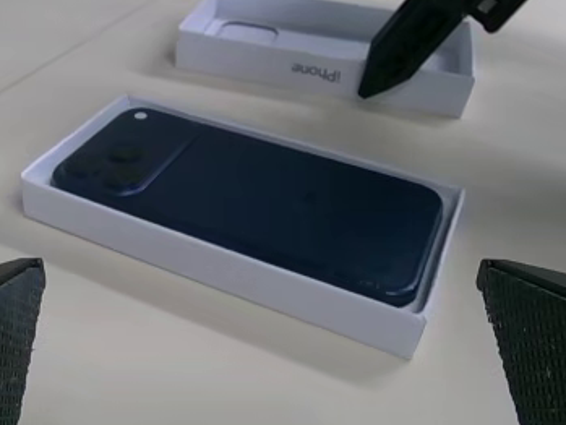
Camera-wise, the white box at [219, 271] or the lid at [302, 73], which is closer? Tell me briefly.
The white box.
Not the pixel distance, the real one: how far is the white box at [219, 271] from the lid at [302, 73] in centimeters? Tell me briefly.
Around 18.9 cm.
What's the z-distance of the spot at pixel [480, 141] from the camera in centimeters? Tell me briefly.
Roughly 37.1 cm from the viewpoint.
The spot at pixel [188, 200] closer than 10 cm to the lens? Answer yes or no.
No
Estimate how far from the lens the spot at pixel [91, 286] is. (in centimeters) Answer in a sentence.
The spot at pixel [91, 286] sits about 24.1 cm away.
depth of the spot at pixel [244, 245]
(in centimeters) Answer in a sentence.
Its depth is about 24.3 cm.
